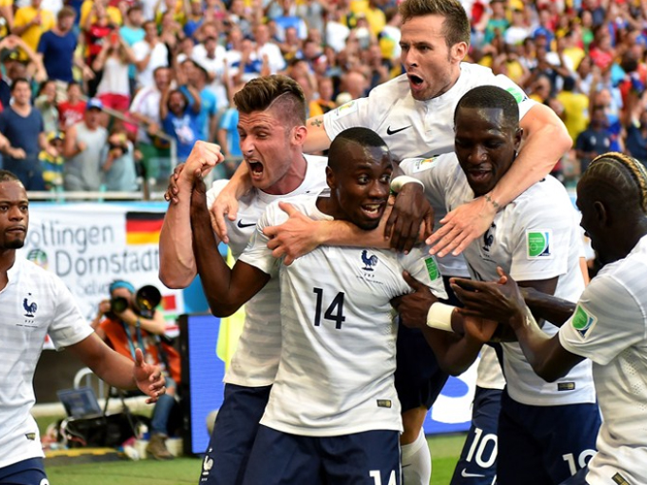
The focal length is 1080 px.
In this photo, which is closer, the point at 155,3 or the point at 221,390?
the point at 221,390

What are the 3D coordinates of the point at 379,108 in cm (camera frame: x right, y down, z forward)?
(30, -72, 578)

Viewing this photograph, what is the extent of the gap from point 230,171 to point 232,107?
2.61 m

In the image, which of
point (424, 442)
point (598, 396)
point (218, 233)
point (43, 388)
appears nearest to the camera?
point (598, 396)

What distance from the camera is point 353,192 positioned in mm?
4841

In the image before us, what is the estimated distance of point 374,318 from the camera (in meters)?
4.88

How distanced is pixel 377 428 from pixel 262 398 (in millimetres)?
737

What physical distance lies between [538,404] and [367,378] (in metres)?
0.91

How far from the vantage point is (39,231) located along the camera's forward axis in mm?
10641

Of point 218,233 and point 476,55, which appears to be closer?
point 218,233

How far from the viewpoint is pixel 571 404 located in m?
5.12

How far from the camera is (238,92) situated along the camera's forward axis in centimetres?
544

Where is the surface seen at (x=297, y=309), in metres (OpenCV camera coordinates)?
(-0.12, 0.30, 4.88)

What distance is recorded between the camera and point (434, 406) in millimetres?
10580

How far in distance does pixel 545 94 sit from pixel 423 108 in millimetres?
12076

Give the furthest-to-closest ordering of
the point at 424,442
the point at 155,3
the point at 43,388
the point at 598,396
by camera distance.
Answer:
1. the point at 155,3
2. the point at 43,388
3. the point at 424,442
4. the point at 598,396

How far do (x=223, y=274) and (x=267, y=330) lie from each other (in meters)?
0.46

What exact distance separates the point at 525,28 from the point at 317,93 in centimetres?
694

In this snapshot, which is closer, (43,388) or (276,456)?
(276,456)

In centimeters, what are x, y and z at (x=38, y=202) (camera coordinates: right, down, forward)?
(-296, -42, 1121)

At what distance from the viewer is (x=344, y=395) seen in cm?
477

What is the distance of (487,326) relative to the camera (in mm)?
4584

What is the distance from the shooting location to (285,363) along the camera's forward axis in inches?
197
